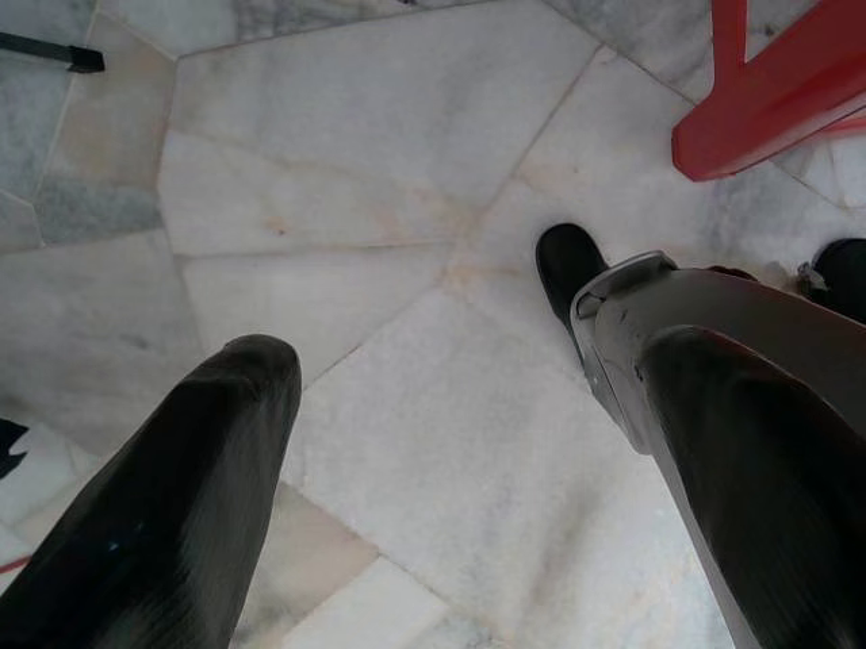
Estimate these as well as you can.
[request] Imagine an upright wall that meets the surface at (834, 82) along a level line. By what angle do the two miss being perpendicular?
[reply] 84 degrees
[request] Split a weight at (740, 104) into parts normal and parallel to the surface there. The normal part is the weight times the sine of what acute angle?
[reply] 0 degrees
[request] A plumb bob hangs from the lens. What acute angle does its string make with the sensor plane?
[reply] 80 degrees
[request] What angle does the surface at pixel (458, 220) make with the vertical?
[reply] 90 degrees
